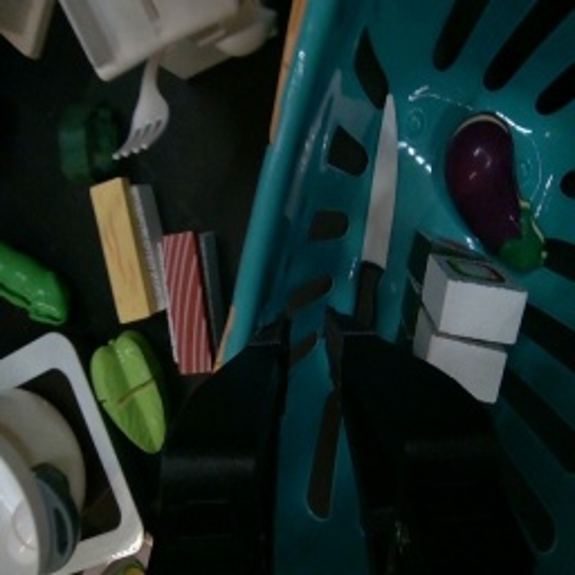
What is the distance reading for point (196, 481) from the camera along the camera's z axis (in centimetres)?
7.0

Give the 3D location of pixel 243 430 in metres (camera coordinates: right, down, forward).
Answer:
(-0.009, 0.022, 0.074)

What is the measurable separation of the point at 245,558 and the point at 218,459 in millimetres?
14

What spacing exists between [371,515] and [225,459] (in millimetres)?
52

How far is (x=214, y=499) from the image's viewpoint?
70mm

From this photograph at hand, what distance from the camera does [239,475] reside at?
0.229ft

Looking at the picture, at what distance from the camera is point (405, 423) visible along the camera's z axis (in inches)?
2.90

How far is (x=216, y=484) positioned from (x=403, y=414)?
0.133 feet

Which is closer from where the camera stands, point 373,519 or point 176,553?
point 176,553

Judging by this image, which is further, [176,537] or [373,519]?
[373,519]

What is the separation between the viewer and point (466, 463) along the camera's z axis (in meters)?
0.071

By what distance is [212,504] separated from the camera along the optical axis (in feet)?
0.229

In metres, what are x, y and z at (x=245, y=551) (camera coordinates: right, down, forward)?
(-0.008, 0.036, 0.064)

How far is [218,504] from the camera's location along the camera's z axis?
0.229 feet

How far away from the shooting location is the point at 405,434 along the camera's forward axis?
7.2 cm
